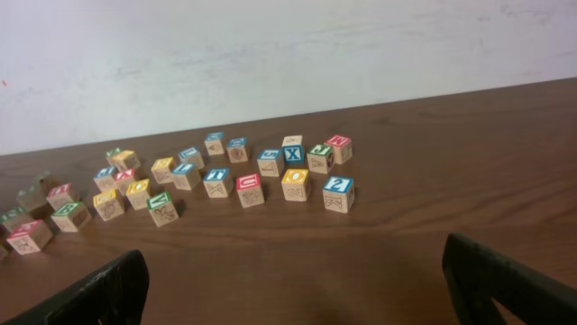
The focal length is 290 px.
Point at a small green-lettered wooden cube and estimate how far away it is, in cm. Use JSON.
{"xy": [160, 207], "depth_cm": 37.7}
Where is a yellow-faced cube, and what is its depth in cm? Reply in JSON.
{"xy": [109, 207], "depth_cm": 41.3}
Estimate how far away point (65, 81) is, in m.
0.624
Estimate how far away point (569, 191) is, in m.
0.313
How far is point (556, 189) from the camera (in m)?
0.319
